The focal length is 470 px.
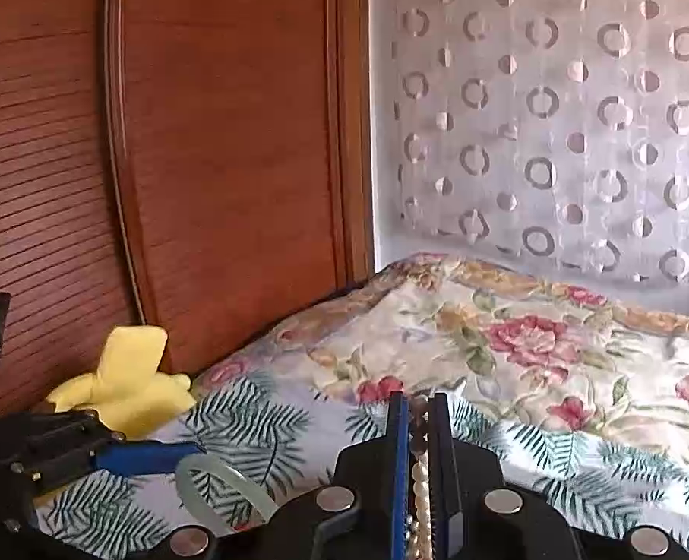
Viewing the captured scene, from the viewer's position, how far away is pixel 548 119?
1821 millimetres

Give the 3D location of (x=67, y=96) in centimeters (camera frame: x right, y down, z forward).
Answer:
(-56.8, -36.1, 77.0)

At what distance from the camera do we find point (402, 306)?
1.29 metres

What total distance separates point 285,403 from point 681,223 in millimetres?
1854

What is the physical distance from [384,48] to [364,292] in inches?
56.92

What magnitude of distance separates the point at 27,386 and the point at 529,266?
80.56 inches

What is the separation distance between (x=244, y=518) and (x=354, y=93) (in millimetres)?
2107

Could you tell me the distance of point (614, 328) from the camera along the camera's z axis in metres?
1.13

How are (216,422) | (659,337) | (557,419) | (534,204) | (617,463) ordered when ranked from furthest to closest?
1. (534,204)
2. (659,337)
3. (557,419)
4. (617,463)
5. (216,422)

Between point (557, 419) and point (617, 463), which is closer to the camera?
point (617, 463)

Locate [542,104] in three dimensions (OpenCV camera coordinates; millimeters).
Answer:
(842, -780, 1815)

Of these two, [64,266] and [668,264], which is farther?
[668,264]

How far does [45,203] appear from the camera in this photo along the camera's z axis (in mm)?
787

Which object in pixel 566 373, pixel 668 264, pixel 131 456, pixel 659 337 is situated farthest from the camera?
pixel 668 264

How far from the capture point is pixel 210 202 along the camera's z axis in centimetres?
109.6

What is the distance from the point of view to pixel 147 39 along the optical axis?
84.2cm

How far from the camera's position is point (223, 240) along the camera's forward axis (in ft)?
3.78

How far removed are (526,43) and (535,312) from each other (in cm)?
126.9

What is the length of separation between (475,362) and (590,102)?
4.429 ft

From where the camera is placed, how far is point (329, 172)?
1418mm

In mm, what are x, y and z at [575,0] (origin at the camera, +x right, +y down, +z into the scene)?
(928, -1212, 1556)

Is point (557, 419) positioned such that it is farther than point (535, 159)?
No

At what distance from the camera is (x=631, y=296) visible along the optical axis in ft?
6.00
